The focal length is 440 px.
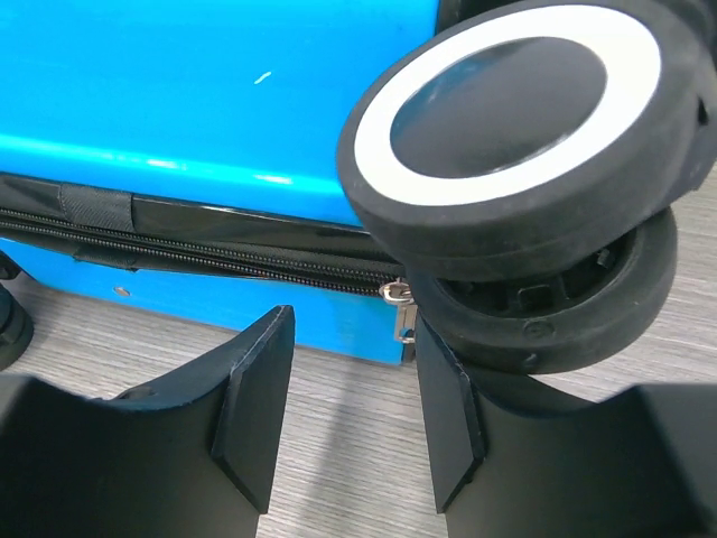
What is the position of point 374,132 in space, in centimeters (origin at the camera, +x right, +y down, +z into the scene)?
(0.3, -2.6, 8.5)

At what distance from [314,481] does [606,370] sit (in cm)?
18.4

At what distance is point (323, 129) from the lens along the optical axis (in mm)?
132

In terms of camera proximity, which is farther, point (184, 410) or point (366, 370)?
point (366, 370)

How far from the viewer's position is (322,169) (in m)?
0.14

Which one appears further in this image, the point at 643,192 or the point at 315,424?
the point at 315,424

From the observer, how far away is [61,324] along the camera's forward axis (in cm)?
29.5

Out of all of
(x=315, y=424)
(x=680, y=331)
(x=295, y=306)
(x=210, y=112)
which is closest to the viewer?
(x=210, y=112)

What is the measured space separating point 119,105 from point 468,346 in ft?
0.44

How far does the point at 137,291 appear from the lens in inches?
10.14

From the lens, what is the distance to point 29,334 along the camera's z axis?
11.28 inches

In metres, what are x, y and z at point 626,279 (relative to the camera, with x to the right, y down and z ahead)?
(0.051, 0.002, 0.082)

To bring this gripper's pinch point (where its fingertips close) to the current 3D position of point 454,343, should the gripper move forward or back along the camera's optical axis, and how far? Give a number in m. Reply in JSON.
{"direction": "back", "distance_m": 0.050}

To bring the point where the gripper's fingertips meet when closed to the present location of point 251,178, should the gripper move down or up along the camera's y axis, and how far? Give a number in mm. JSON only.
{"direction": "up", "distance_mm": 47}

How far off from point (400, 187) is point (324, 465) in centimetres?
20.5

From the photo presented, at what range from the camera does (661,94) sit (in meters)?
0.06

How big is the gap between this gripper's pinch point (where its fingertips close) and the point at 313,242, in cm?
3.3

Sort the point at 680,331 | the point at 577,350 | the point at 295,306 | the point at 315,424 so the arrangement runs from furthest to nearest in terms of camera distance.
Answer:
the point at 680,331, the point at 315,424, the point at 295,306, the point at 577,350

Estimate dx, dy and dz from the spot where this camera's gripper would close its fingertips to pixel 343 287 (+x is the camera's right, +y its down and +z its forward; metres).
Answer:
(-0.004, -0.011, 0.020)

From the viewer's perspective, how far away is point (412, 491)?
0.23 m

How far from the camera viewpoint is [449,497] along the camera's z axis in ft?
0.30

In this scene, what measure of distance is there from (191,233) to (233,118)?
52 mm

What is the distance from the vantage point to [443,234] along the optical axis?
0.07 m

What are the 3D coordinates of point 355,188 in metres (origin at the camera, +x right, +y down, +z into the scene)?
(-0.001, -0.014, 0.079)

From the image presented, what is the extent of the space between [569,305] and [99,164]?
157 mm

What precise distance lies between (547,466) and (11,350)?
0.33 meters

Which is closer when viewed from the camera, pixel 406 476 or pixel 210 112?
pixel 210 112
